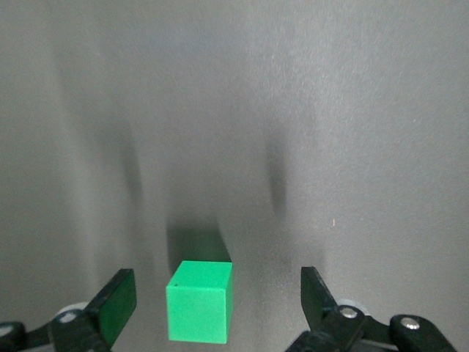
How much do the fingers need to go left or right to get in line with the green cube at (200, 301)? Use millimetres. No need to be exact.
10mm to the left
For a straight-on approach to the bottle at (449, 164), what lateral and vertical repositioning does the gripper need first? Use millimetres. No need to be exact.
This photo doesn't show any bottle.
